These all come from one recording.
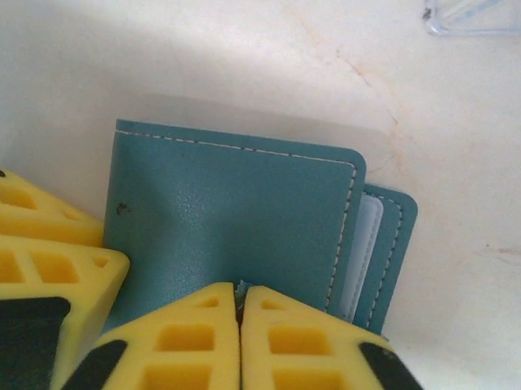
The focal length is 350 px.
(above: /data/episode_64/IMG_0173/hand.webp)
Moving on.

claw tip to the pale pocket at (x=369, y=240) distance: 0.038 m
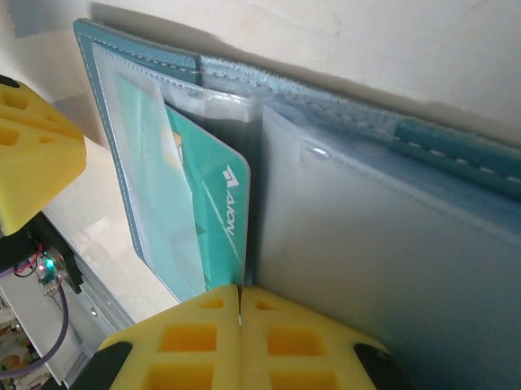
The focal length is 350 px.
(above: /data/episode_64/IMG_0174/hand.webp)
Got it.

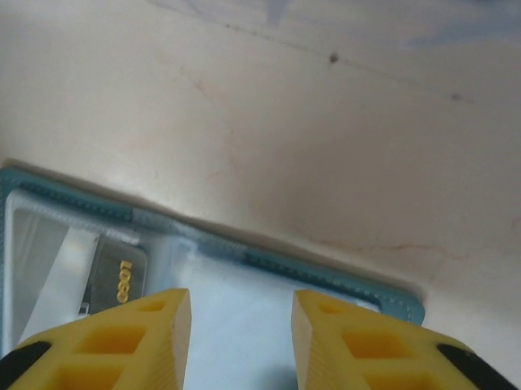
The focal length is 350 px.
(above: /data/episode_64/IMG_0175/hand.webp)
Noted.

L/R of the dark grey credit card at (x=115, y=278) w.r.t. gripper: left
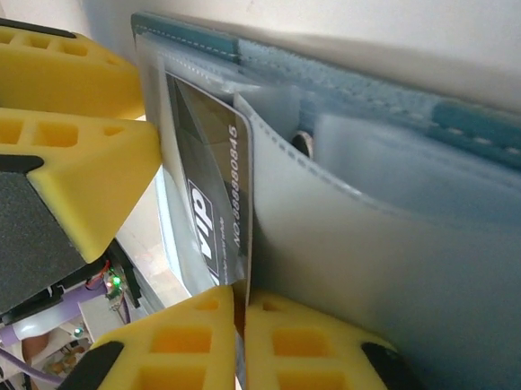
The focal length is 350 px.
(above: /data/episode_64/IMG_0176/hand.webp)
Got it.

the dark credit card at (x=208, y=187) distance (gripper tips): 0.033 m
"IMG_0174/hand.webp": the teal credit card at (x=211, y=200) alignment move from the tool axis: 0.007 m to the left / 0.030 m up
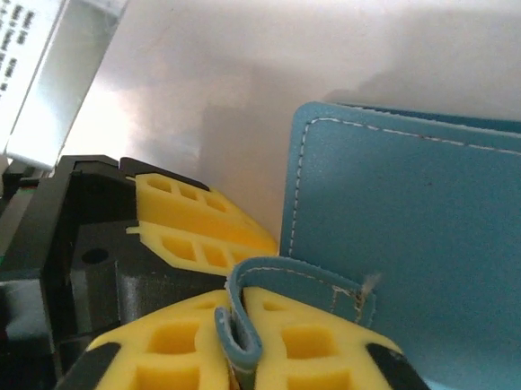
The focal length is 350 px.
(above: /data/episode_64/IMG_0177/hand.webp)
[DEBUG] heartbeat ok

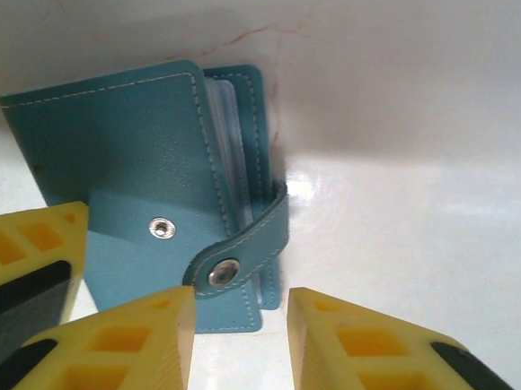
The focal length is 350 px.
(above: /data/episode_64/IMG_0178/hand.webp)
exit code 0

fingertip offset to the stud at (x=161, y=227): 0.027 m to the left / 0.004 m up / 0.030 m forward
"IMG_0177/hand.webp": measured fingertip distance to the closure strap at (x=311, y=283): 0.022 m
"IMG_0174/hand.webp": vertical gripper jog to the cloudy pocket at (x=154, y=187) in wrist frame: 0.021 m up
